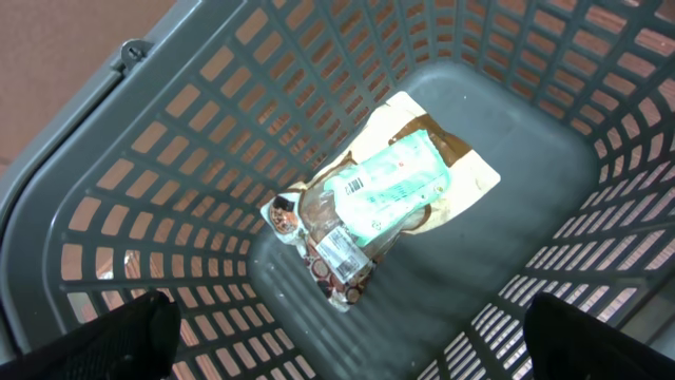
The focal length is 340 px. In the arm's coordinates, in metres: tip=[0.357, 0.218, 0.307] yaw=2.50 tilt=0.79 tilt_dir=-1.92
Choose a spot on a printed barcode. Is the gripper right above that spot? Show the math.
Printed barcode: pixel (353, 187)
Spot straight below the gripper: (412, 300)
Error right in the picture ≈ -0.048 m
Error up in the picture ≈ 0.110 m
Picture right, in the arm's axes = (cos(yaw), sin(yaw)) = (cos(2.50), sin(2.50)) = (-0.801, 0.598)
Picture up, in the arm's axes = (-sin(yaw), cos(yaw)) = (-0.598, -0.801)
Move = error right · picture right + error up · picture up = -0.048 · (-0.801, 0.598) + 0.110 · (-0.598, -0.801) = (-0.027, -0.117) m
New position = tip + move = (0.357, 0.218) + (-0.027, -0.117) = (0.330, 0.101) m
Distance to move = √((-0.027)² + (-0.117)²) = 0.120 m
Lined up (within 0.02 m)? 0.120 ≥ 0.02, so no
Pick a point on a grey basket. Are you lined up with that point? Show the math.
Grey basket: pixel (591, 181)
Spot straight below the gripper: (412, 300)
Error right in the picture ≈ 0.176 m
Error up in the picture ≈ 0.112 m
Picture right, in the arm's axes = (cos(yaw), sin(yaw)) = (cos(2.50), sin(2.50)) = (-0.801, 0.598)
Picture up, in the arm's axes = (-sin(yaw), cos(yaw)) = (-0.598, -0.801)
Move = error right · picture right + error up · picture up = 0.176 · (-0.801, 0.598) + 0.112 · (-0.598, -0.801) = (-0.208, 0.016) m
New position = tip + move = (0.357, 0.218) + (-0.208, 0.016) = (0.149, 0.234) m
Distance to move = √((-0.208)² + 0.016²) = 0.209 m
Lined up (within 0.02 m)? 0.209 ≥ 0.02, so no
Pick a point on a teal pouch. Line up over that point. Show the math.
Teal pouch: pixel (396, 182)
Spot straight below the gripper: (412, 300)
Error right in the picture ≈ -0.007 m
Error up in the picture ≈ 0.117 m
Picture right, in the arm's axes = (cos(yaw), sin(yaw)) = (cos(2.50), sin(2.50)) = (-0.801, 0.598)
Picture up, in the arm's axes = (-sin(yaw), cos(yaw)) = (-0.598, -0.801)
Move = error right · picture right + error up · picture up = -0.007 · (-0.801, 0.598) + 0.117 · (-0.598, -0.801) = (-0.064, -0.098) m
New position = tip + move = (0.357, 0.218) + (-0.064, -0.098) = (0.293, 0.120) m
Distance to move = √((-0.064)² + (-0.098)²) = 0.117 m
Already lined up (within 0.02 m)? 0.117 ≥ 0.02, so no
